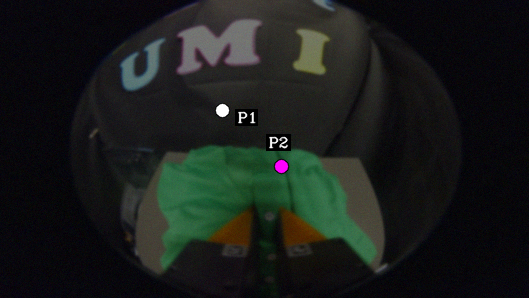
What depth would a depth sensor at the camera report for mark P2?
Mark P2 sits about 7.0 in away.
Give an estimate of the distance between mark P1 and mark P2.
About 21.0 in.
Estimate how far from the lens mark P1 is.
Its depth is about 22.9 in.
